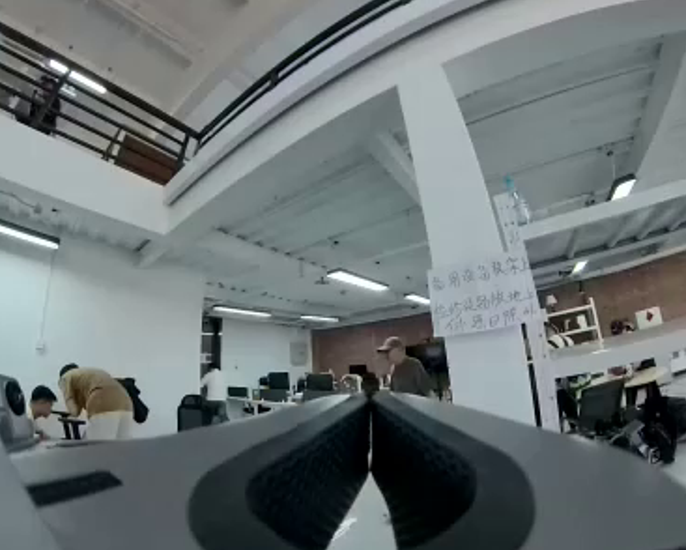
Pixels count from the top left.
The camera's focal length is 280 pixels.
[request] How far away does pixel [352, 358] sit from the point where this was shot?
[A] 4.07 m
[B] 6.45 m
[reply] [B] 6.45 m
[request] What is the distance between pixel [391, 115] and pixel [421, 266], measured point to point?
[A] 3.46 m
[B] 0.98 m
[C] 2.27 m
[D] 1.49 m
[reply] [A] 3.46 m
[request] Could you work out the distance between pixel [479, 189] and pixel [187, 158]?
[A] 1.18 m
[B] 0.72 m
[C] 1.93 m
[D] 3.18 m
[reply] [D] 3.18 m
